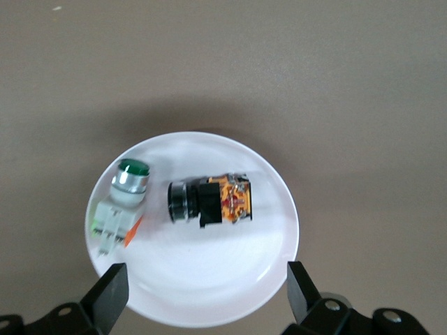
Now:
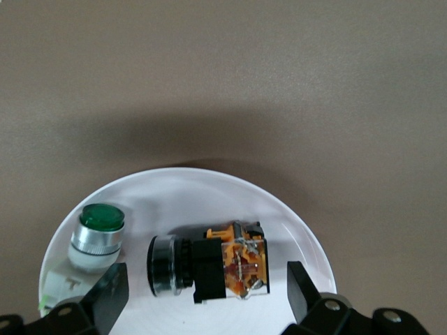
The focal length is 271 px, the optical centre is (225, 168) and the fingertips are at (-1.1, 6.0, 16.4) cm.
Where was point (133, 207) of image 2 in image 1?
[155, 162]
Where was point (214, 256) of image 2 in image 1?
[214, 193]
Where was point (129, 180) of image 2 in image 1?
[152, 141]
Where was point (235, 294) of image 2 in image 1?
[228, 220]
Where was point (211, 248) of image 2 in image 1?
[212, 188]
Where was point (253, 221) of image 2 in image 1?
[241, 173]
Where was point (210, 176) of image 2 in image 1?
[211, 139]
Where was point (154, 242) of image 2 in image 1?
[171, 185]
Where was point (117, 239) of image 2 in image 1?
[145, 183]
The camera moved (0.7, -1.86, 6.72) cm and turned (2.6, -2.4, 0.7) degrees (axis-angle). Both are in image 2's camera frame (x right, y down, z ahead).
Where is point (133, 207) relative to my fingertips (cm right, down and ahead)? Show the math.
Match in image 1: (155, 162)
Lens distortion: small
With the camera's turn undone = (155, 162) rotated by (-2.6, 2.4, -0.7) degrees = (167, 175)
Parallax in x = 167 − 133 = 34 px
Pixels from centre = 167 − 225 = -58 px
Depth = (focal length × move right − pixels from centre × move ahead) / parallax = (271 × 0.7 − (-58) × 6.72) / 34 = (189.7 − (-389.76)) / 34 = 579.46 / 34 = 17.0 cm
Right of the camera = (x − centre x) × depth / focal length = (133 − 225) × 17.0 / 271 = -5.8 cm
Down from the camera = (y − centre y) × depth / focal length = (207 − 168) × 17.0 / 271 = 2.4 cm
From the fingertips = (right, down, depth) − fingertips = (-5.8, 2.4, 17.0) − (-1.1, 6.0, 16.4) = (-4.7, -3.6, 0.6) cm
If I closed now, would that point be between the fingertips? no
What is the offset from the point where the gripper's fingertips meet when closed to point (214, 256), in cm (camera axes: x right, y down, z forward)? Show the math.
Match in image 1: (214, 193)
Lens distortion: small
With the camera's turn undone = (214, 193) rotated by (-2.6, 2.4, -0.7) degrees = (226, 206)
Parallax in y = 206 − 256 = -50 px
Pixels from centre = 206 − 168 = 38 px
Depth = (focal length × move down − pixels from centre × move ahead) / parallax = (271 × (-1.86) − 38 × 6.72) / (-50) = (-504.06 − 255.36) / (-50) = -759.42 / (-50) = 15.2 cm
Right of the camera = (x − centre x) × depth / focal length = (214 − 225) × 15.2 / 271 = -0.6 cm
Down from the camera = (y − centre y) × depth / focal length = (256 − 168) × 15.2 / 271 = 4.9 cm
From the fingertips = (right, down, depth) − fingertips = (-0.6, 4.9, 15.2) − (-1.1, 6.0, 16.4) = (0.5, -1.1, -1.2) cm
If I closed now, would that point be between the fingertips? maybe
